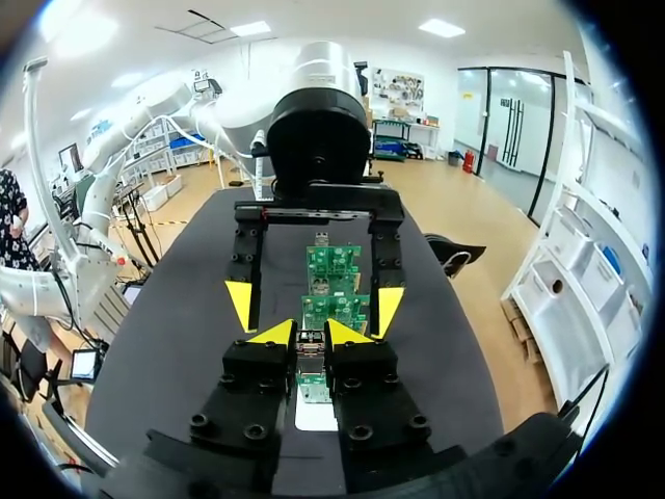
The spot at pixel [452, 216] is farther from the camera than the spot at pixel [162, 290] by 172 centimetres.
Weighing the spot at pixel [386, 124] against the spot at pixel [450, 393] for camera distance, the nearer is the spot at pixel [450, 393].
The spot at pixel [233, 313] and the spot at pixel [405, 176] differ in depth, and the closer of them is the spot at pixel [233, 313].
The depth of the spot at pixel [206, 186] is 295 centimetres.
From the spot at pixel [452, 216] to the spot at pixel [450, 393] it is 234 centimetres.
